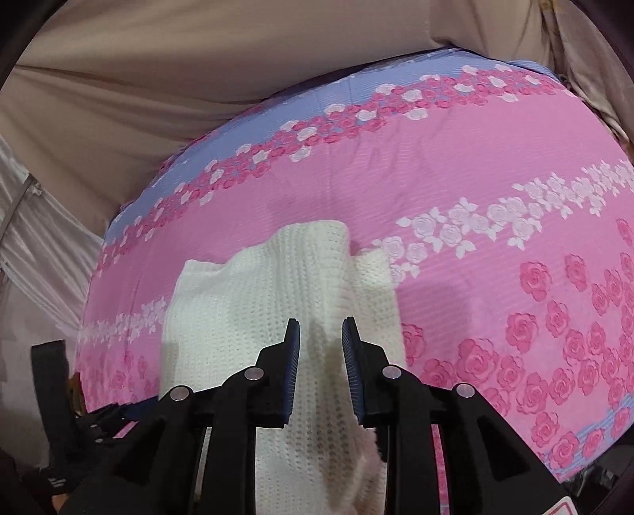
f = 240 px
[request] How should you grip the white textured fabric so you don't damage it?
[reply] Pinch a fold gently, without snagging the knit.
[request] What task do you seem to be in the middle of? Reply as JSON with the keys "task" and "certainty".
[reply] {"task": "handling or folding a piece of fabric", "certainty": "medium"}
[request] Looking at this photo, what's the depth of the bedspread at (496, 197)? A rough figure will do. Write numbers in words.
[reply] One hundred ninety-seven millimetres
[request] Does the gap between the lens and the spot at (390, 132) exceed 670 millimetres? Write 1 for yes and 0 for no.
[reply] 0
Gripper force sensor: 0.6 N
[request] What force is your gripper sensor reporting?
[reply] 0.6 N
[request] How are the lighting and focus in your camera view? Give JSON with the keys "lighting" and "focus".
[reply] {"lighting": "soft and adequate, with mild shadows", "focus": "mostly clear, slightly soft"}
